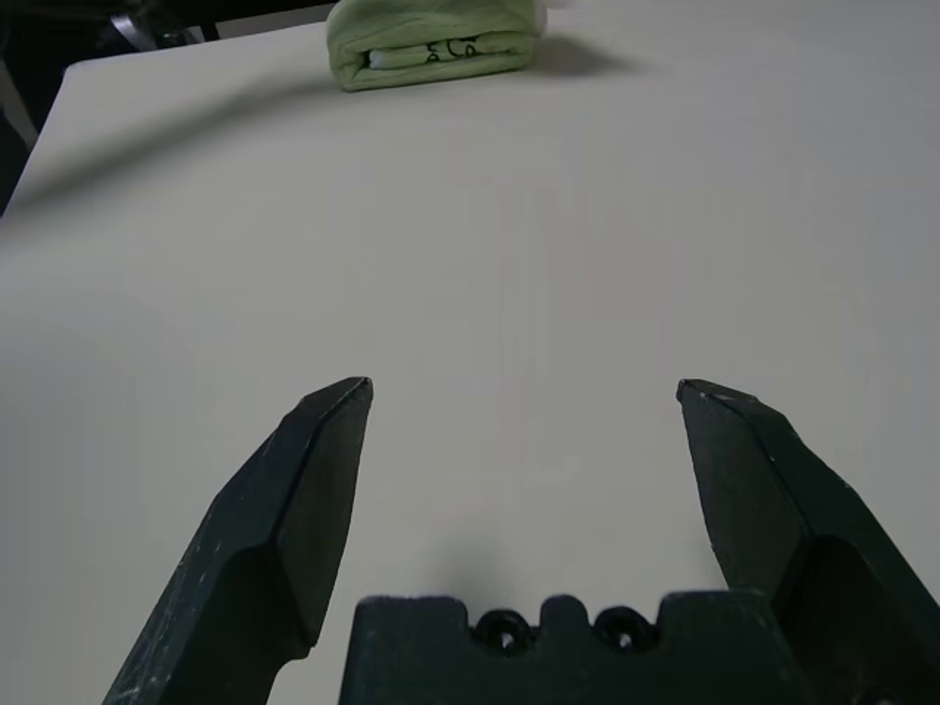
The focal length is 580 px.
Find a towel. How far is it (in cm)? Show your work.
Pixel: (387, 43)
Edges: (328, 45), (532, 45)
Size in pixels = 532 - 328 = 204 px
Real size ≈ 16.3 cm
Distance from the camera = focal length × real size / size in pixels = 580 × 16.3 / 204 = 46.3 cm
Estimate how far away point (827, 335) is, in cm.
22.0
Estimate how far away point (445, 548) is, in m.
0.163
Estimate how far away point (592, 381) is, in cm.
20.5
